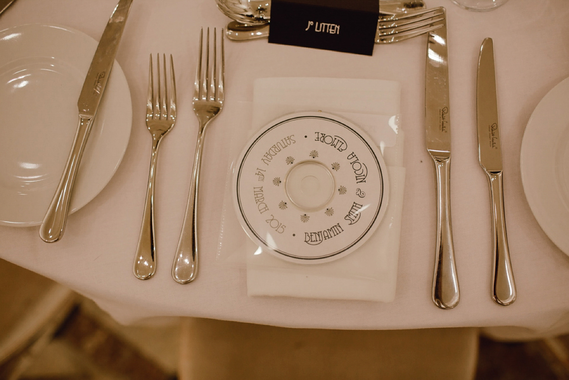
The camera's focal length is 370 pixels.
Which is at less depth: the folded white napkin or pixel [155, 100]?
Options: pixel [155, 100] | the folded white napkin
the folded white napkin
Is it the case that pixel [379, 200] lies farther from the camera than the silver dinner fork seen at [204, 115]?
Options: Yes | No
No
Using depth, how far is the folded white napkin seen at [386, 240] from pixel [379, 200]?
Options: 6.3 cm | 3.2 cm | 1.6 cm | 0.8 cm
3.2 cm
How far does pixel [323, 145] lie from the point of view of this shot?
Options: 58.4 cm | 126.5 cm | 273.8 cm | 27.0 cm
27.0 cm
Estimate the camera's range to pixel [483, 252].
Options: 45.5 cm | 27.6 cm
27.6 cm
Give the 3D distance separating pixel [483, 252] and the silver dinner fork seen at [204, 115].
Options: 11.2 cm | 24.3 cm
24.3 cm
